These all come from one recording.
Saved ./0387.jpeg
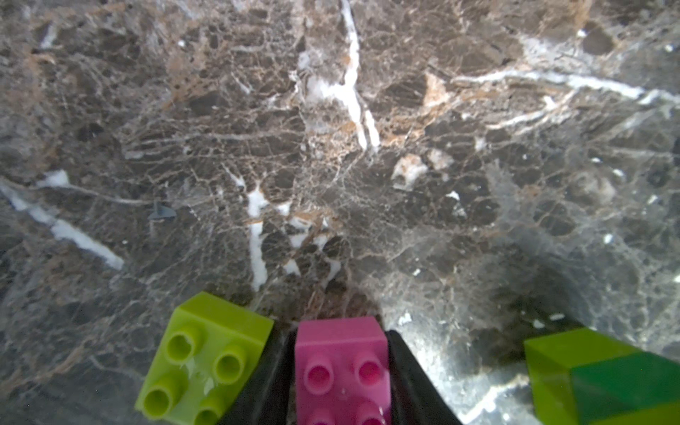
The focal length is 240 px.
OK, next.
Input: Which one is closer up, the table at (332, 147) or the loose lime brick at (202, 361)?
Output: The loose lime brick.
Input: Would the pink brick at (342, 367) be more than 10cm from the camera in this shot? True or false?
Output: False.
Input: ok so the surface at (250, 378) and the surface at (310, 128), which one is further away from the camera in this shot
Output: The surface at (310, 128).
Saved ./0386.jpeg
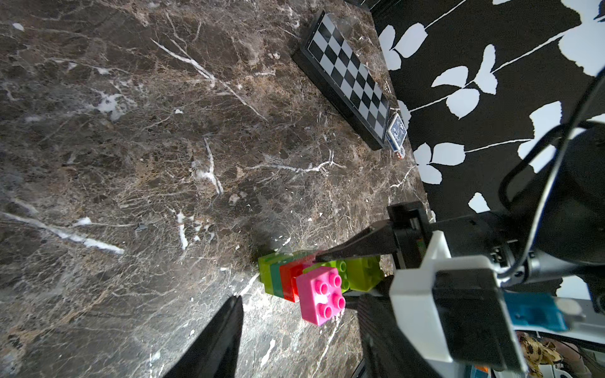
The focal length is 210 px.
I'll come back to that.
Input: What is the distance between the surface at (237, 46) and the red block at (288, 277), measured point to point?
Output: Roughly 32.5cm.
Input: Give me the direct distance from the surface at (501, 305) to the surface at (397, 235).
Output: Roughly 8.9cm.
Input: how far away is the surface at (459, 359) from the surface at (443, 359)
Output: Roughly 0.6cm.
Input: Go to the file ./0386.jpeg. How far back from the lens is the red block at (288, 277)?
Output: Roughly 22.2cm.
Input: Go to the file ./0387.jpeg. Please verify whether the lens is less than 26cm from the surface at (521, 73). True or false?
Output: True.
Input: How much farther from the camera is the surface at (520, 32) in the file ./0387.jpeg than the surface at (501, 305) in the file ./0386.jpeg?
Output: 2.8cm.
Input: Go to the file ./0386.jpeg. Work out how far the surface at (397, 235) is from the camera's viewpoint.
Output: Roughly 17.2cm.
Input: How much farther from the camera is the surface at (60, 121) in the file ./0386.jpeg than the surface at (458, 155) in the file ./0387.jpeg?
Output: 9.0cm.
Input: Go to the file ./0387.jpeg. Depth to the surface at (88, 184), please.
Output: Roughly 9.4cm.
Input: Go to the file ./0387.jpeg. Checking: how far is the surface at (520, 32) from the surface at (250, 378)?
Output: Roughly 17.3cm.
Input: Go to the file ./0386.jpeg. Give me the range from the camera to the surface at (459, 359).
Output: Roughly 9.1cm.
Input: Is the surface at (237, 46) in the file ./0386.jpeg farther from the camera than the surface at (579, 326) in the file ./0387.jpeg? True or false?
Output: True.
